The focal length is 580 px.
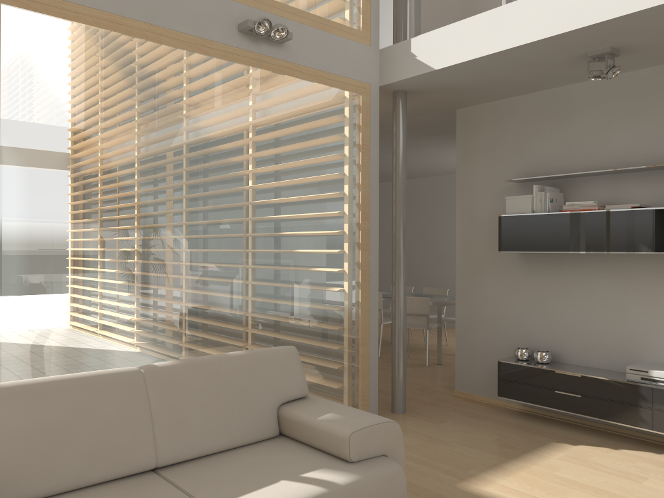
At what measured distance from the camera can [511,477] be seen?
347cm

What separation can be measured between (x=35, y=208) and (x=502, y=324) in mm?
3791

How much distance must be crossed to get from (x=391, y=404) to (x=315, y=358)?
1.19 metres

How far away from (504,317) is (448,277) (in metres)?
5.17

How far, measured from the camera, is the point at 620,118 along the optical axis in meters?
4.32

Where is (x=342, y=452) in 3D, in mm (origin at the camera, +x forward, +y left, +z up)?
(2551, -45, -905)

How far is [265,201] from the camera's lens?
3.95m

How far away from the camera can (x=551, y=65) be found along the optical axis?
13.5 feet

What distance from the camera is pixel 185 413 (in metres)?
2.58

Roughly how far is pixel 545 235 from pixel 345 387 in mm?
1943

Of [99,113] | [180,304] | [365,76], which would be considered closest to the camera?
[99,113]

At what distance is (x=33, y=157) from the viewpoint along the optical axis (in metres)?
2.99

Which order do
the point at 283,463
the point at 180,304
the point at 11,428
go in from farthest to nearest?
the point at 180,304 → the point at 283,463 → the point at 11,428

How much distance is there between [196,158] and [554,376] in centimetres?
308

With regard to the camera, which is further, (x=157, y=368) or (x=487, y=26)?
(x=487, y=26)

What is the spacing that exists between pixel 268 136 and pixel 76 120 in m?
1.27

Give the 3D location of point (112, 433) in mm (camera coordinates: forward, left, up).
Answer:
(2358, 900, -757)

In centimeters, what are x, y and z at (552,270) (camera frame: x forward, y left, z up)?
(472, -181, -18)

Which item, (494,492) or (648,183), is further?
(648,183)

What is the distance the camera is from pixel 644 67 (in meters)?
4.18

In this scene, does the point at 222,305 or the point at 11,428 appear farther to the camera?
the point at 222,305

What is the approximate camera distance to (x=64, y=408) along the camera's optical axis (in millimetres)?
2283

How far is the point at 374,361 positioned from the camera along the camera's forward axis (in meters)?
4.65
